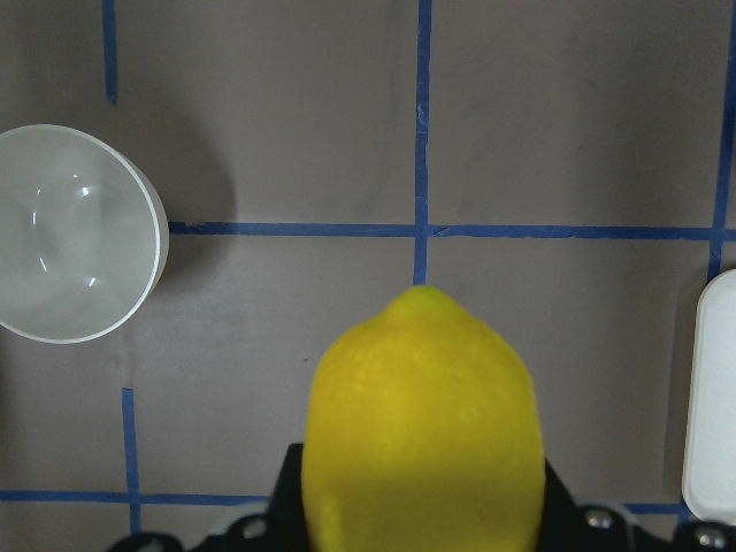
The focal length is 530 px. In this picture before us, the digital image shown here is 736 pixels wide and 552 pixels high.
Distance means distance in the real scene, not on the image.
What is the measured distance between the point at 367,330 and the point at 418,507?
0.045 m

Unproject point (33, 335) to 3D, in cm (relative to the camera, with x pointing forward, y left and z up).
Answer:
(38.1, 24.0, -4.2)

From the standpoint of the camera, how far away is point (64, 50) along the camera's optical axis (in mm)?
417

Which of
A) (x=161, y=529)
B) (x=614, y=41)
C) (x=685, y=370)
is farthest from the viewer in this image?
(x=161, y=529)

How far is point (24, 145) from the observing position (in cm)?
37.5

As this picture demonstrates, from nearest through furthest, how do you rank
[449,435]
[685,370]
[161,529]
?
1. [449,435]
2. [685,370]
3. [161,529]

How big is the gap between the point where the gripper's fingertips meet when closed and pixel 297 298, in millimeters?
295

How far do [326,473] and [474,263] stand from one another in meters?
0.332

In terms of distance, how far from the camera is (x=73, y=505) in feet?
1.568

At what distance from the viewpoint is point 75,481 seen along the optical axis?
1.557ft

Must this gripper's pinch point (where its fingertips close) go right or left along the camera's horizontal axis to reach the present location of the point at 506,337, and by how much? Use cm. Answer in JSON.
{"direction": "right", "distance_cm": 10.1}

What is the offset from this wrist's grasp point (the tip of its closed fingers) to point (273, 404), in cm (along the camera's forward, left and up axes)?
(29.8, 9.5, -5.2)

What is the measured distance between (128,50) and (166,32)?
0.109ft

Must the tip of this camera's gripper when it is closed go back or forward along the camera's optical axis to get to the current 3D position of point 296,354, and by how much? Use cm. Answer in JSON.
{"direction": "forward", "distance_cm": 29.1}

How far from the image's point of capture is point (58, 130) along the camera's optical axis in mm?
357

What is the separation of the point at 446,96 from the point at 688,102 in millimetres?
187

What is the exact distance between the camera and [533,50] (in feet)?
1.341

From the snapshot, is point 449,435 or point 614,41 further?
point 614,41

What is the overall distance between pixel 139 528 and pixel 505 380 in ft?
1.549

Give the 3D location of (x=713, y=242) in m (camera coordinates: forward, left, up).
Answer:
(0.429, -0.276, 0.027)

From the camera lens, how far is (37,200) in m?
0.422

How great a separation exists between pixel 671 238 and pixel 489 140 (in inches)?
6.56

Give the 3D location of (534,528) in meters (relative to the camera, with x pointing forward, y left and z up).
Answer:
(0.122, -0.037, -0.058)

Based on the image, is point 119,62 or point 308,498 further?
point 119,62

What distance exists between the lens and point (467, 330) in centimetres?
13.4

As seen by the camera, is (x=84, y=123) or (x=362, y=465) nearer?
(x=362, y=465)

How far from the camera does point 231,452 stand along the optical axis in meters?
0.466
